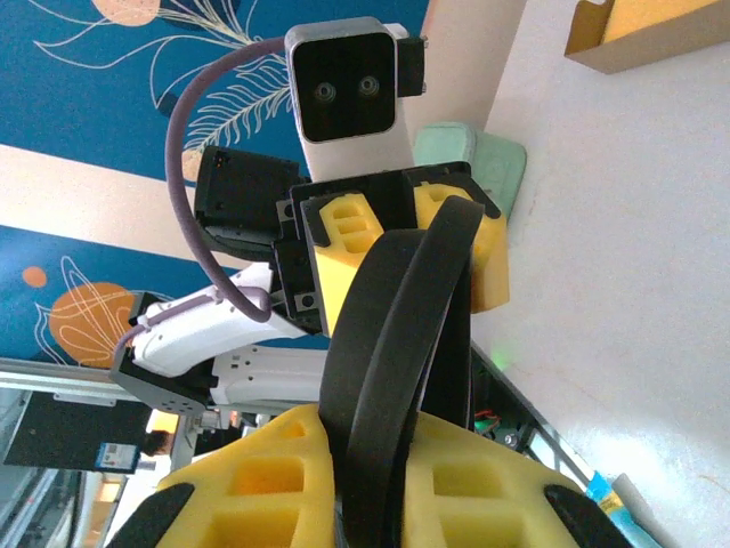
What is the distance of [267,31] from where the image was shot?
2.210 feet

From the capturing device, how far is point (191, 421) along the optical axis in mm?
1026

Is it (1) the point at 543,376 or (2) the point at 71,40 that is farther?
(2) the point at 71,40

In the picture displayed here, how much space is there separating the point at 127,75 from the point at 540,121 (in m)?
0.592

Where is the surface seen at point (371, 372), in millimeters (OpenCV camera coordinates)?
(1, 16, 72)

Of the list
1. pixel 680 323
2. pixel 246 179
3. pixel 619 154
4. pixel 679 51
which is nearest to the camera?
pixel 246 179

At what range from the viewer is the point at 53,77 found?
2.097 ft

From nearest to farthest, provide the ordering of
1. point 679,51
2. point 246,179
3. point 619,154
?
point 246,179
point 679,51
point 619,154

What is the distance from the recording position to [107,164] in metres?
0.691

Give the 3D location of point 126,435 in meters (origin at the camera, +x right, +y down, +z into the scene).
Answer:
(-0.481, 0.328, 0.904)

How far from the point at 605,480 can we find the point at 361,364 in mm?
390

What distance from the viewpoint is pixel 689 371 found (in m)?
0.336

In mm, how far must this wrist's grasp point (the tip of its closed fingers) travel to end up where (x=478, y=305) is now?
64

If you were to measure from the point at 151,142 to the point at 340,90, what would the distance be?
61.6 cm

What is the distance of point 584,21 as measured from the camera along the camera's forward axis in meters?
0.458

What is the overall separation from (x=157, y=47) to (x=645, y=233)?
2.223 ft

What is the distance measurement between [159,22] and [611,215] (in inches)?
25.73

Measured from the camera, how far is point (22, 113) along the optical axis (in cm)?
64.6

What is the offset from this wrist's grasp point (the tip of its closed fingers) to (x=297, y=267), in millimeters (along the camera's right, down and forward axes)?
(-32, -37, 116)

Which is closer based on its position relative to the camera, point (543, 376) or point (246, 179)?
point (246, 179)

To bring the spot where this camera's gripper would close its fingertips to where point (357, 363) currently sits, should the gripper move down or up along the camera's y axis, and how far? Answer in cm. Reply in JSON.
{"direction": "up", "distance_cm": 1.7}

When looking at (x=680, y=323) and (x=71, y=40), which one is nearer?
(x=680, y=323)

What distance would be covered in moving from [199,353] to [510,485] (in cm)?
40.5

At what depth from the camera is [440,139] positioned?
0.646m

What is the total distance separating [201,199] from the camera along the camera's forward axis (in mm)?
259

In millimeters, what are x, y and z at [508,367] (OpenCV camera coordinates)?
(178, 114, 547)

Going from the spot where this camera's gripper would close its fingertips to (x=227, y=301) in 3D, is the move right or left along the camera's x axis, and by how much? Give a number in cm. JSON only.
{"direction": "left", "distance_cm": 11.7}
